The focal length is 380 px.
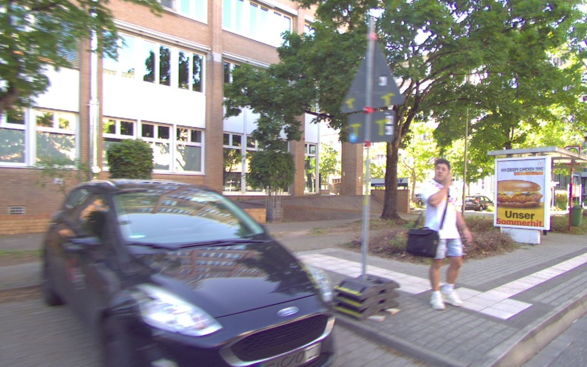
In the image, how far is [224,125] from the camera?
1905 cm

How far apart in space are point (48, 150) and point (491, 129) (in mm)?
19910

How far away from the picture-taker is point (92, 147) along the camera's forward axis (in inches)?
563

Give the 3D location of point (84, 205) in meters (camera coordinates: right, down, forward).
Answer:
(-2.04, 0.20, 3.66)

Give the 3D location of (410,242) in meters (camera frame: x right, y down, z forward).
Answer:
(1.36, 0.67, 4.47)

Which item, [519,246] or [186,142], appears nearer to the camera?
[519,246]

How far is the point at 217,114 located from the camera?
18.3m

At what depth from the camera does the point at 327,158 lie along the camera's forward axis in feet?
205

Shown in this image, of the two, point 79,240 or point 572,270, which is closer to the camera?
point 79,240

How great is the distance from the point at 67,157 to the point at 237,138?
11001mm

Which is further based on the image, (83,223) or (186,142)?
(186,142)

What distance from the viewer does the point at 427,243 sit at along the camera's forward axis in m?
4.33

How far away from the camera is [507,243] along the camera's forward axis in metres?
9.52

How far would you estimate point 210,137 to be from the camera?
18.1 meters

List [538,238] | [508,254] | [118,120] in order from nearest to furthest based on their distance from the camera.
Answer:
[508,254], [538,238], [118,120]

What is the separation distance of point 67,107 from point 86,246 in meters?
13.9

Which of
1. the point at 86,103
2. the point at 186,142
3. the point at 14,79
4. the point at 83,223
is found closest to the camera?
the point at 83,223

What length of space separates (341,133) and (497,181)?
924 cm

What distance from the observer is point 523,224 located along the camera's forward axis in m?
10.4

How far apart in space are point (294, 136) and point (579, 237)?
30.1 ft

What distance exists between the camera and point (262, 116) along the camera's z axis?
43.8ft

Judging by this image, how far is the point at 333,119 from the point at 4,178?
12252 millimetres

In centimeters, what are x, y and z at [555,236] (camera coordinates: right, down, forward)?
(792, 154, 1168)
